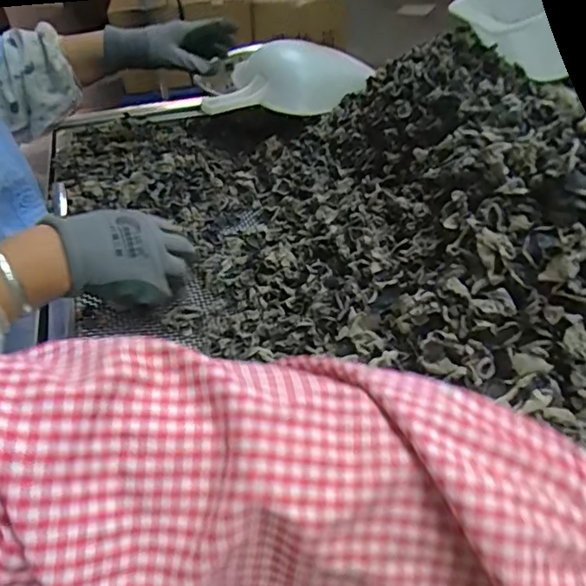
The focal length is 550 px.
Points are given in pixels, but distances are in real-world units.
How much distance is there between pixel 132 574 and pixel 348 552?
3.22 inches

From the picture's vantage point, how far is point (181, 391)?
8.80 inches

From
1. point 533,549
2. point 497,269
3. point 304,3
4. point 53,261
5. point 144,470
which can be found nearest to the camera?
point 533,549

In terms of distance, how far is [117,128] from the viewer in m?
0.811

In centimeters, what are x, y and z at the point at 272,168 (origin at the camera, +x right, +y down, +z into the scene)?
(-2.8, -17.0, 75.7)

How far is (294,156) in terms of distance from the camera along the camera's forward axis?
74.0 centimetres

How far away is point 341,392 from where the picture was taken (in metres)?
0.229

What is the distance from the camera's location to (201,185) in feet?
2.357

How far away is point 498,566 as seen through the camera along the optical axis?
0.186 metres

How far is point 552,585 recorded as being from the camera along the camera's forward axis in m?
0.189

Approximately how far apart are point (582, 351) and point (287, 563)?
7.80 inches

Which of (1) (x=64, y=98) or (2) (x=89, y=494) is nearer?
(2) (x=89, y=494)

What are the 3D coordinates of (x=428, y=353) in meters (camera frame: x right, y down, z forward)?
(0.083, 0.037, 0.337)

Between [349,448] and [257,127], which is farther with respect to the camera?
[257,127]

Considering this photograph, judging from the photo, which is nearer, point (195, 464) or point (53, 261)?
point (195, 464)

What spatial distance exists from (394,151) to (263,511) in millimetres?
443

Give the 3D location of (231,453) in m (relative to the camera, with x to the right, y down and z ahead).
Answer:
(-0.023, 0.060, 0.207)

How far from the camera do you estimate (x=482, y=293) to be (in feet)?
1.124

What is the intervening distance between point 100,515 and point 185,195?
1.775ft

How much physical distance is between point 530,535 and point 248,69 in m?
0.759

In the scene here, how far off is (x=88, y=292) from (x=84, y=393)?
315mm

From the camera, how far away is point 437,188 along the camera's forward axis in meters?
0.463

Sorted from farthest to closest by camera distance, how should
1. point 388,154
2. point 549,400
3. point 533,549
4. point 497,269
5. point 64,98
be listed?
point 64,98 > point 388,154 > point 497,269 > point 549,400 > point 533,549
